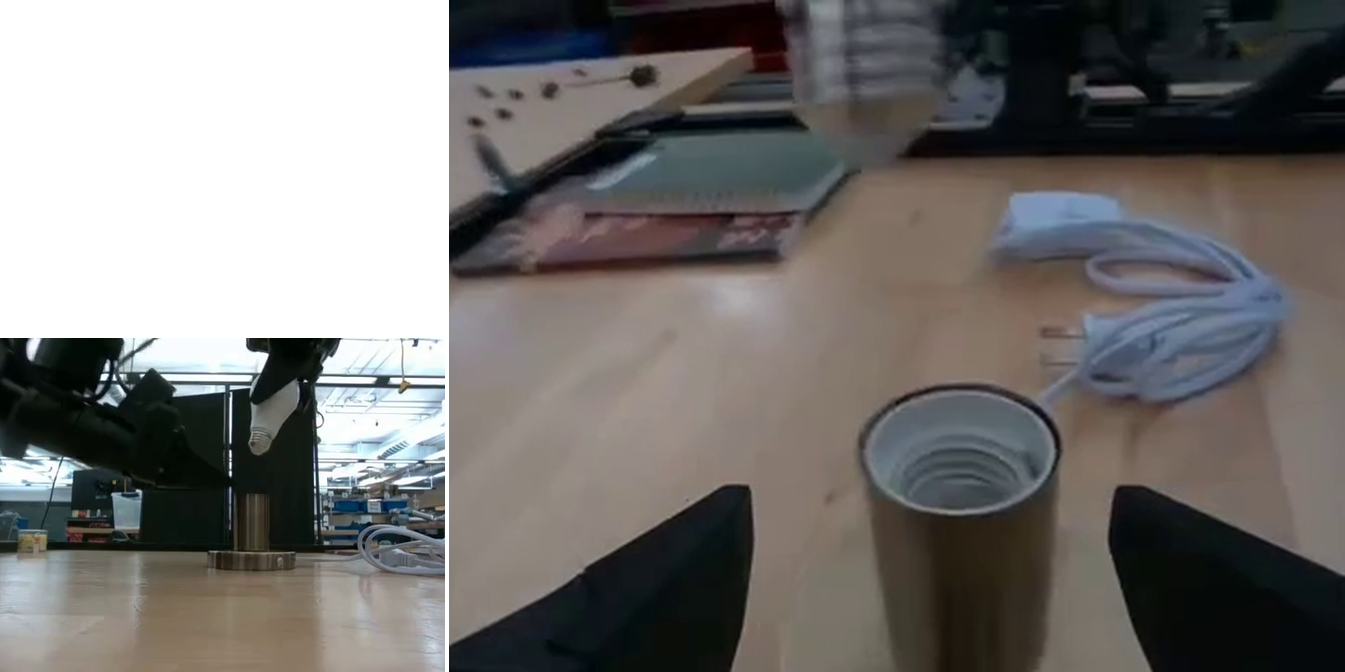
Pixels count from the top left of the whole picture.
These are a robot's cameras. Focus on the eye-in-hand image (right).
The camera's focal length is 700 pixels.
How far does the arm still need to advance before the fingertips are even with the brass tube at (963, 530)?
about 2.4 cm

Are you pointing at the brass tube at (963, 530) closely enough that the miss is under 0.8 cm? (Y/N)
N

